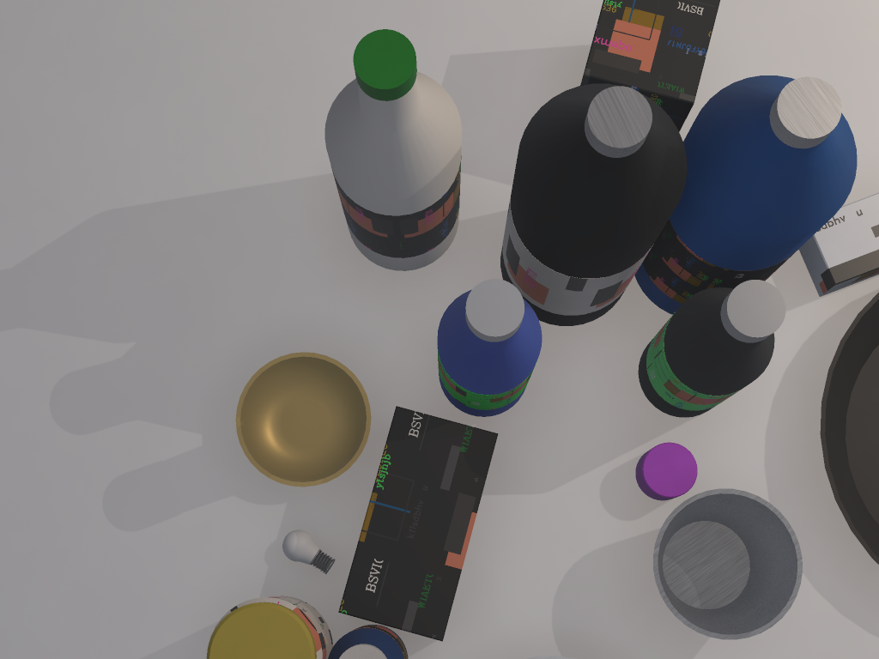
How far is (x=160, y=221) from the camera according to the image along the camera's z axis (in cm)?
98.7

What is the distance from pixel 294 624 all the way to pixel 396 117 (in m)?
0.30

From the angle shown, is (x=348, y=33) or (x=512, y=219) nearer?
(x=512, y=219)

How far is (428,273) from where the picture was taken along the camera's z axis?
0.98 metres

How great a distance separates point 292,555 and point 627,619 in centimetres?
22.0

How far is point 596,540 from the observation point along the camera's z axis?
3.114ft

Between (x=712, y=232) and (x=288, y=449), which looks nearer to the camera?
(x=712, y=232)

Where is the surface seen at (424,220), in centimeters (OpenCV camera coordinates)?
(-0.9, -6.5, 85.7)

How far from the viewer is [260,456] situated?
942mm

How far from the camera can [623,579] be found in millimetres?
945

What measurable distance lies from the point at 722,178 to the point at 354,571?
326mm

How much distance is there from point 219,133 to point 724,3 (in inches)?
14.23

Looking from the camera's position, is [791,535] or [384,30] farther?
[791,535]

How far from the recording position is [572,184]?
2.352 ft

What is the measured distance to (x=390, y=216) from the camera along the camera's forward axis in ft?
2.74

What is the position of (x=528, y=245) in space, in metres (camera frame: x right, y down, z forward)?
(0.050, -0.047, 0.815)

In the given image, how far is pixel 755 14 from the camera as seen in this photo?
101.1 cm
